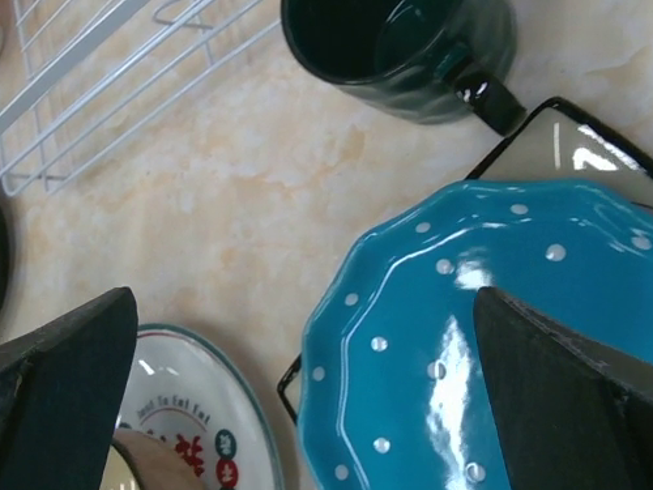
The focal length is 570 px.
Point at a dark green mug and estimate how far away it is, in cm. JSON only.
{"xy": [393, 5], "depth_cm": 30.5}
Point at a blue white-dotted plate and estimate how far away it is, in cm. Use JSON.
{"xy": [406, 391], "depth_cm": 26.1}
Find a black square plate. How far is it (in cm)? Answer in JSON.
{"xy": [602, 149], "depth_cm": 23.5}
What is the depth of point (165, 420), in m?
0.375
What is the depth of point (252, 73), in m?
0.374
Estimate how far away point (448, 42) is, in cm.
21.9
